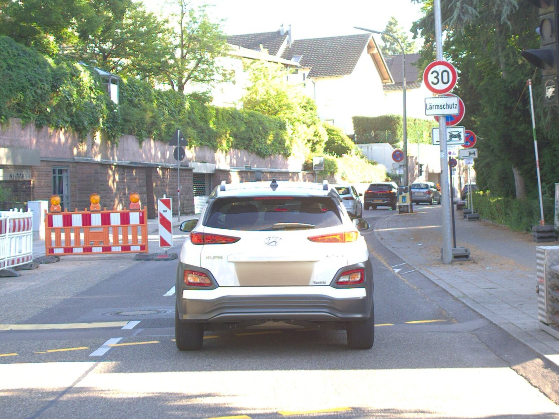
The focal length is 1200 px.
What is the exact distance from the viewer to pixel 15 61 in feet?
125

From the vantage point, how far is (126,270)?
22.2m

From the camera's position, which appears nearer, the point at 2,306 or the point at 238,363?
the point at 238,363

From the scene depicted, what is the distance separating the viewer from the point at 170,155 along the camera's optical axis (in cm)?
5632

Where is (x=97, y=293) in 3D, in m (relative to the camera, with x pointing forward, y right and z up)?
(17.83, -2.69, -1.24)

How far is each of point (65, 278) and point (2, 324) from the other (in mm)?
7078

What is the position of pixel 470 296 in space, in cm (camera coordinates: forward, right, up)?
(1537, 246, -111)

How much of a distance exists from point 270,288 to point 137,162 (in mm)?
41246

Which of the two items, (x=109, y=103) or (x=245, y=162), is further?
(x=245, y=162)

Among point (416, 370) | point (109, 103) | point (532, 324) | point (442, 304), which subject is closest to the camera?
point (416, 370)

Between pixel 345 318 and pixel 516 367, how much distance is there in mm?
1507

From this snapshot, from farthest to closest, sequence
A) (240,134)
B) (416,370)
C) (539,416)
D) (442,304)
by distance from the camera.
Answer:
(240,134) → (442,304) → (416,370) → (539,416)

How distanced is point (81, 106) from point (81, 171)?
232 centimetres

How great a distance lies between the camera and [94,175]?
4345 cm

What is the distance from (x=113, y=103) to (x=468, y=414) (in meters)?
39.5

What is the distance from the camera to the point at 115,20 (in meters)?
48.0

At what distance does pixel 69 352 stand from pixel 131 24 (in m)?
46.1

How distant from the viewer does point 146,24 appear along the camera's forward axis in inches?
2239

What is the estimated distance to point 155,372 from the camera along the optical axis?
10049mm

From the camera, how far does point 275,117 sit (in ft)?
255

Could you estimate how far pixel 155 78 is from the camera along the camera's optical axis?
195 feet

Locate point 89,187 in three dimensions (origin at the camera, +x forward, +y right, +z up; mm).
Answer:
(43355, -6871, 796)

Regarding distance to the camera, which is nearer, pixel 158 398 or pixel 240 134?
pixel 158 398
